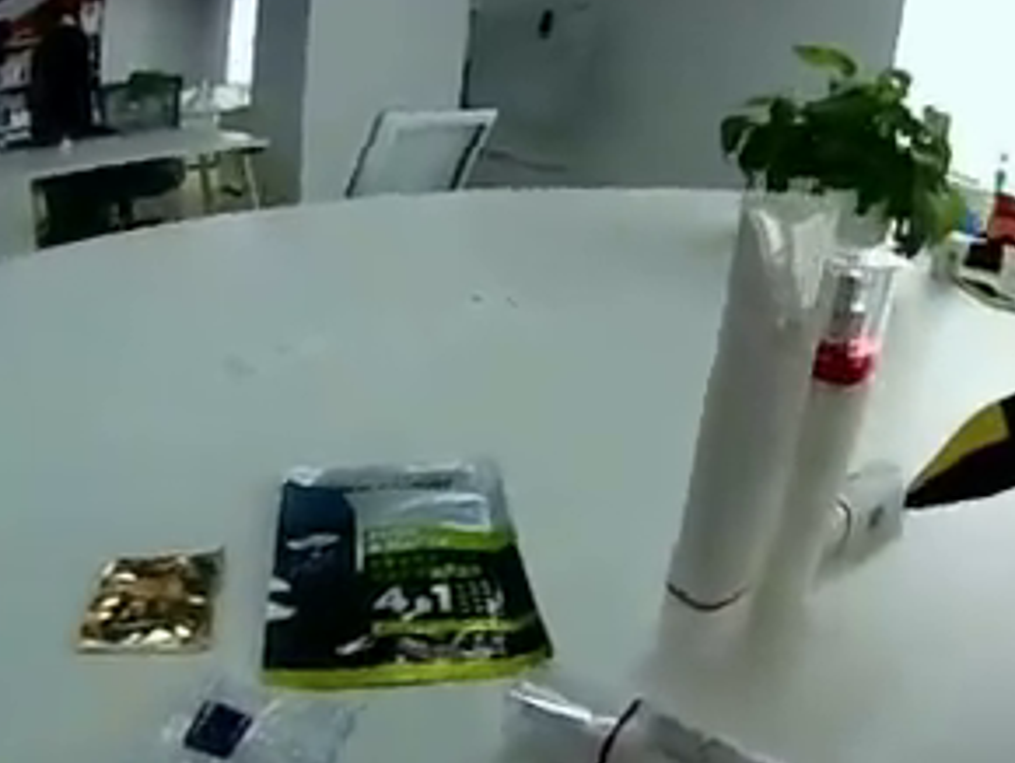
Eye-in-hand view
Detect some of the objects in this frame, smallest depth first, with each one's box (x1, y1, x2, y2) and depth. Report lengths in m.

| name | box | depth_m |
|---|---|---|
| white plastic tube | [668, 192, 836, 612] | 0.237 |
| gold foil packet | [77, 550, 224, 651] | 0.288 |
| black green snack bag | [262, 462, 550, 690] | 0.322 |
| green potted plant | [721, 46, 966, 256] | 0.904 |
| white office chair | [346, 108, 497, 196] | 1.243 |

